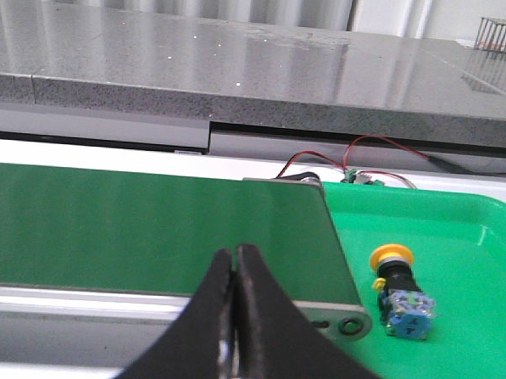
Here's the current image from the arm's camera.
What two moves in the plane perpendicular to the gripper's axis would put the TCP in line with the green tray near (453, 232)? Right 23.7 cm; down 15.9 cm
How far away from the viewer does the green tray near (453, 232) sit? About 45.9 cm
